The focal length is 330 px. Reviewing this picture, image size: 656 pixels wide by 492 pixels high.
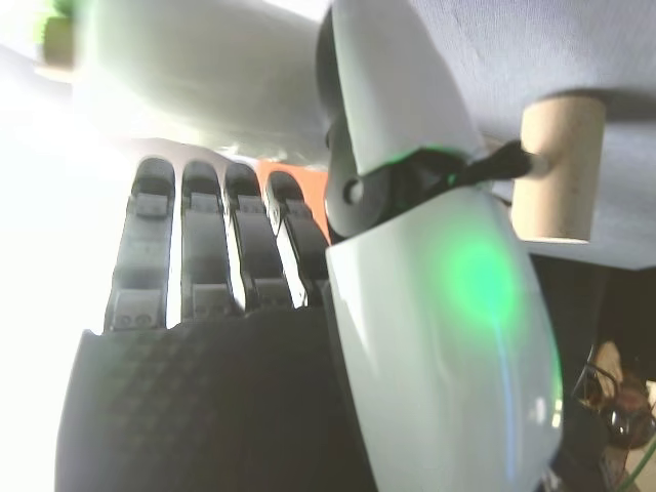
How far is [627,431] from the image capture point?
2.954 ft
